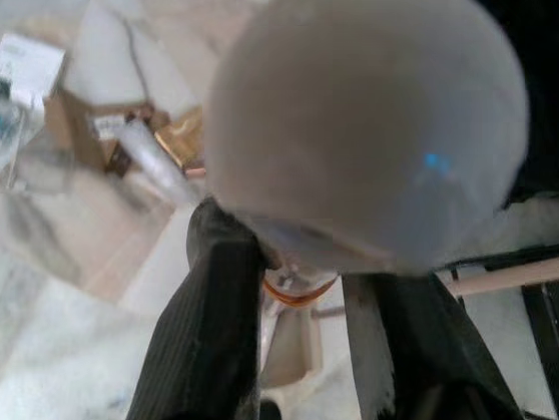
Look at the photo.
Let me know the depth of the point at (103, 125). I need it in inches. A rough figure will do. 33 inches
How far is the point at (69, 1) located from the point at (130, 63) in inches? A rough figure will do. 7 inches
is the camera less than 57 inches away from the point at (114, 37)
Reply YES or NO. YES
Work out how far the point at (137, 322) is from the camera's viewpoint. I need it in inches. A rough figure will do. 30 inches
